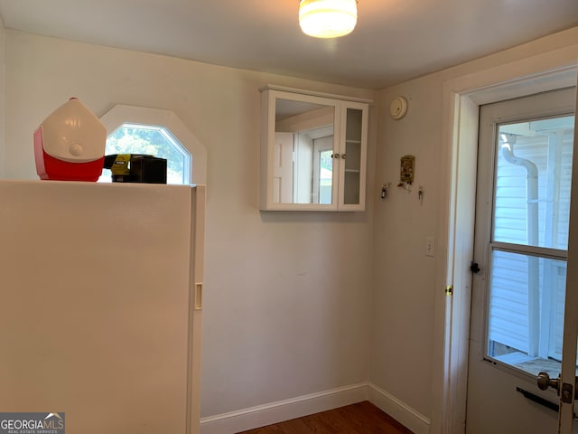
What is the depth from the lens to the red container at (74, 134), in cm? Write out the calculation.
Edges: (71, 97), (71, 181)
Actual span across the line of sight ≈ 25.0 cm
Apparent span = 181 − 97 = 84 px
Focal length ≈ 410 px
Depth = focal length × actual span / apparent span = 410 × 25.0 / 84 = 122.0 cm
